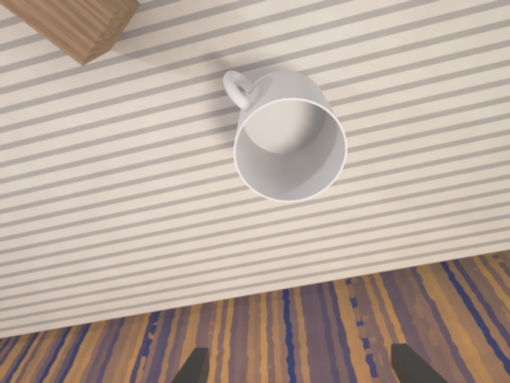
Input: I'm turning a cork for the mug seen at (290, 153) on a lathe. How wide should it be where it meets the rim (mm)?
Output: 95
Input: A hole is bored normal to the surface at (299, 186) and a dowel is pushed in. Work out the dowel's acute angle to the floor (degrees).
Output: 1
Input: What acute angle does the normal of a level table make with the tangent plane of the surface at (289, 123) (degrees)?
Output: 90
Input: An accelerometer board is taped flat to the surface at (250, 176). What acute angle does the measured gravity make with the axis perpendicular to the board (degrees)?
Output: 89
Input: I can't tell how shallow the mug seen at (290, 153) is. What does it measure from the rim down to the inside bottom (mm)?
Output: 101
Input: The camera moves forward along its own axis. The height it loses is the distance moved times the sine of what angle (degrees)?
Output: 60
